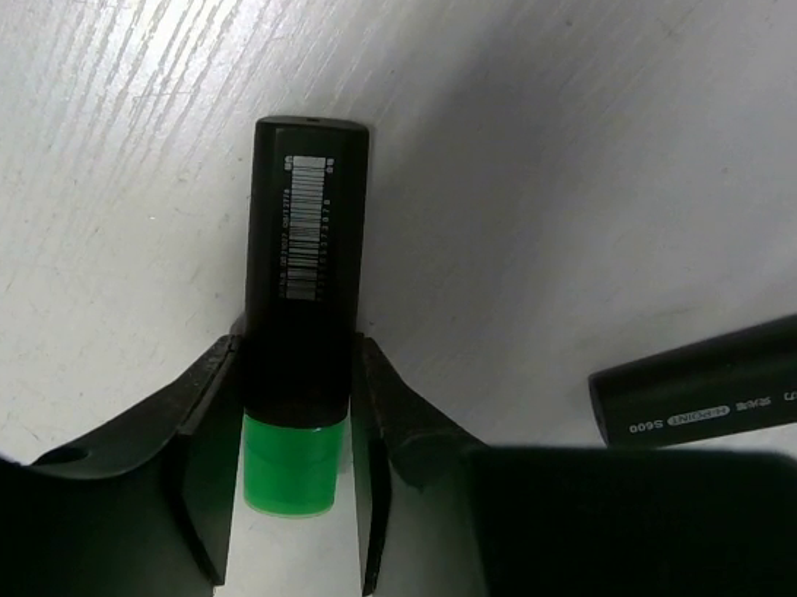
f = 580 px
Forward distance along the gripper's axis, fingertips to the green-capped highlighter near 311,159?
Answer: 1.5 centimetres
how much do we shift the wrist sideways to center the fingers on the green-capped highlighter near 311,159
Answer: Right: 0.4 centimetres
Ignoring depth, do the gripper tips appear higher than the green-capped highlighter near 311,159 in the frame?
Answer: No
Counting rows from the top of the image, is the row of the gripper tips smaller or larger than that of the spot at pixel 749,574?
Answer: Smaller
